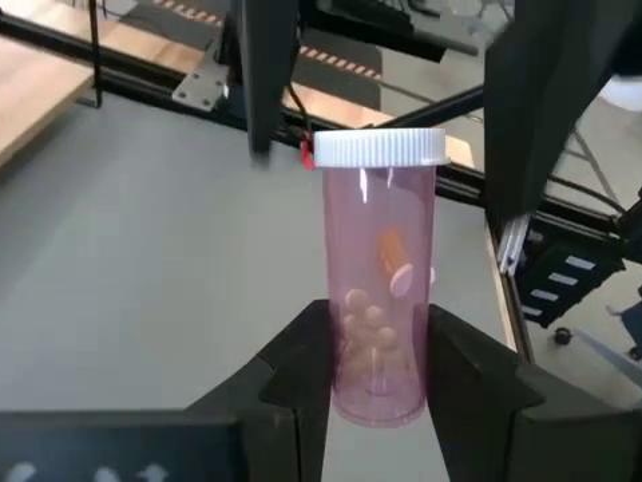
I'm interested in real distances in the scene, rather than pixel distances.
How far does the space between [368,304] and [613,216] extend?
73.2cm

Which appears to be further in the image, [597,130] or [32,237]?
[597,130]

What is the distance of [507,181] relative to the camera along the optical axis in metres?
0.10

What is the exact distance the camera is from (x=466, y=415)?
73 mm

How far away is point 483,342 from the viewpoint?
0.08 metres

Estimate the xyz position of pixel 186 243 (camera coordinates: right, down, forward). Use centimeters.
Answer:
(-13.0, 0.2, 42.6)

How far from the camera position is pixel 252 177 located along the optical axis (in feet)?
1.69

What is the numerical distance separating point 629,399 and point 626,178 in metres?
1.71

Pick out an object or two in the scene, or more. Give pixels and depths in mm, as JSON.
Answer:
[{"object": "pink bottle", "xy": [380, 287], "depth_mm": 89}]

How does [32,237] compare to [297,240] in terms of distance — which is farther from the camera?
[297,240]

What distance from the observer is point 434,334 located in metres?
0.09

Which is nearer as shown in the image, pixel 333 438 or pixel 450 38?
pixel 333 438

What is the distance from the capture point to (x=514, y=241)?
0.54 meters

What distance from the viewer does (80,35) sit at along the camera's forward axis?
59.6 centimetres

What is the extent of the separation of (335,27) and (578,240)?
578 millimetres

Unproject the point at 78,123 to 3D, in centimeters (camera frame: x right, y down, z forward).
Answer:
(-27.0, -13.0, 49.1)

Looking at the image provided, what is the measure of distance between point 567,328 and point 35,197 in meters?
1.81

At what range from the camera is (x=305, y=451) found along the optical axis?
0.213 feet
